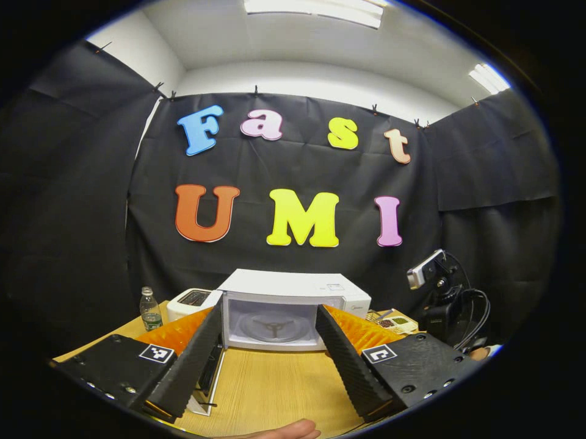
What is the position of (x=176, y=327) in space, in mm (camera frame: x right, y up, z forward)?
(-71, -78, 89)

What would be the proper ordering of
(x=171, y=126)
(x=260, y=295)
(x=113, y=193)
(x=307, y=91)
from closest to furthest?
(x=260, y=295) < (x=113, y=193) < (x=171, y=126) < (x=307, y=91)

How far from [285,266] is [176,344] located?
0.789 meters

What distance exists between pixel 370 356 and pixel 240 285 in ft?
1.537

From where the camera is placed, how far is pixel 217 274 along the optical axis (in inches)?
30.38

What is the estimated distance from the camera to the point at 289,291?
46.3cm

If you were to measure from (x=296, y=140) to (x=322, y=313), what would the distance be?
970 mm

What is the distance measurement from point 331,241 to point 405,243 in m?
0.410

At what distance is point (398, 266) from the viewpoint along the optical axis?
877mm

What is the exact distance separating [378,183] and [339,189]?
0.228m

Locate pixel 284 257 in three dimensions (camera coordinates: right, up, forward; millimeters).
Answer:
(-37, -191, 844)

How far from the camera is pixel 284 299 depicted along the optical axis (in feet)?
1.408

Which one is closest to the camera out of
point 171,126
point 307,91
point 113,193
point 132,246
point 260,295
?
point 260,295

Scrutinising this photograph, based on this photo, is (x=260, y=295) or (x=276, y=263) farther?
(x=276, y=263)

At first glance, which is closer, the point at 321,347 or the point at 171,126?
the point at 321,347

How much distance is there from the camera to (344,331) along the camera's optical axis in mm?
100

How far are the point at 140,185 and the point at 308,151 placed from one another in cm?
85.8

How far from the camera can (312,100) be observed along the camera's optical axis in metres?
0.976

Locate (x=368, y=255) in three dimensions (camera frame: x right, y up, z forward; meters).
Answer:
(0.369, -0.195, 0.877)

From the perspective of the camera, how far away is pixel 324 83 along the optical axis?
103.1 centimetres

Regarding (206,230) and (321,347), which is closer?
(321,347)

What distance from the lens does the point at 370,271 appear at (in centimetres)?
87.0

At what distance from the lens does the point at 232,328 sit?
0.481 m
